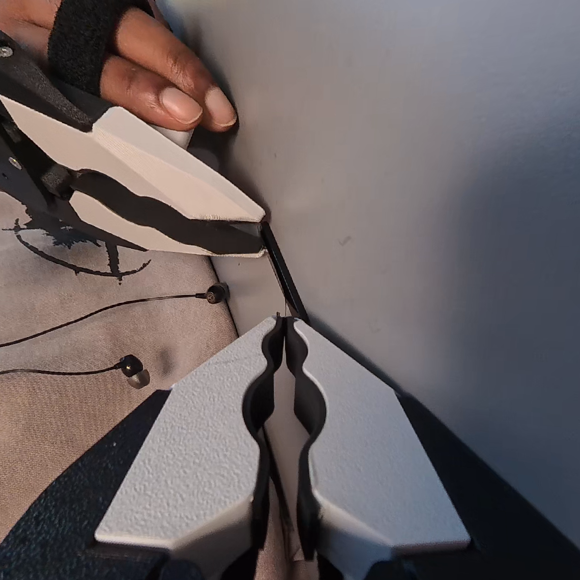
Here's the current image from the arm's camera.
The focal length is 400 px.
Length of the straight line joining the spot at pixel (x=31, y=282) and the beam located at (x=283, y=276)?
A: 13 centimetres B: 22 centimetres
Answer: B: 22 centimetres
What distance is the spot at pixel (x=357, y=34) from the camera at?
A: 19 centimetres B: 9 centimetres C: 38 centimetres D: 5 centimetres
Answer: B: 9 centimetres
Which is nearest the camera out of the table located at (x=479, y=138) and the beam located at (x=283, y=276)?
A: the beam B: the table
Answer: B: the table
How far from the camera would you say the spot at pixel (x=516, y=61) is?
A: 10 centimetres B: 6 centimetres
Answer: B: 6 centimetres
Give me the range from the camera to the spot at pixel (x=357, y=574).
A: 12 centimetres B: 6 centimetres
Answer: B: 6 centimetres
